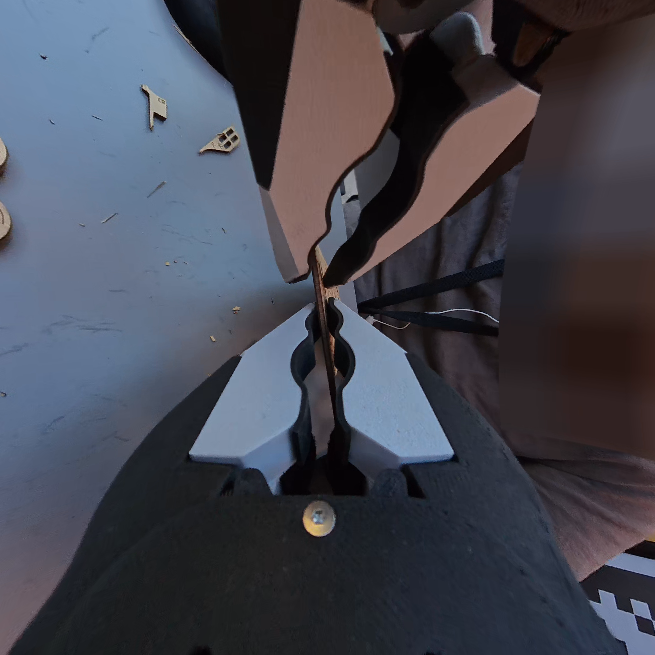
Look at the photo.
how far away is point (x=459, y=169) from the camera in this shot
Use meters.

0.083

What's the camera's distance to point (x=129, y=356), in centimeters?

14.3

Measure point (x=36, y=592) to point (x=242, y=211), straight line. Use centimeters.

22.8

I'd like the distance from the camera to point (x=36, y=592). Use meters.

0.107

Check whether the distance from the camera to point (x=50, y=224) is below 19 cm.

Yes.

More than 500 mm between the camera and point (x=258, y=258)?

No.

